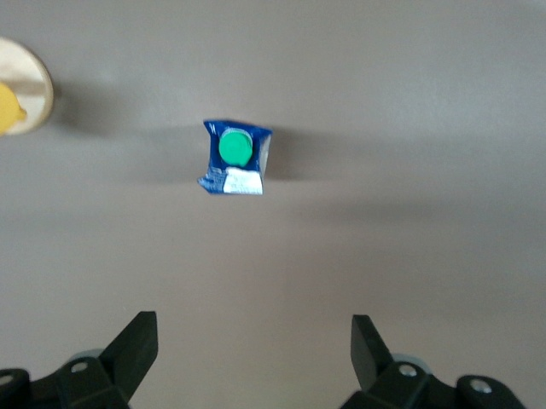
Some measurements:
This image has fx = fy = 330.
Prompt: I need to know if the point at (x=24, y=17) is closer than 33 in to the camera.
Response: Yep

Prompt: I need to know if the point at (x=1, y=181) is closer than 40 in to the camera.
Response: Yep

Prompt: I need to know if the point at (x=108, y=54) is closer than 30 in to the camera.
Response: Yep

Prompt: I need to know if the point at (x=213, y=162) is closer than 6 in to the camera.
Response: Nope

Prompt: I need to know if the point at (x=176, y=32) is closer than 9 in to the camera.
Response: Nope

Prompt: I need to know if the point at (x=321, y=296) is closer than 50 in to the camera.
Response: Yep

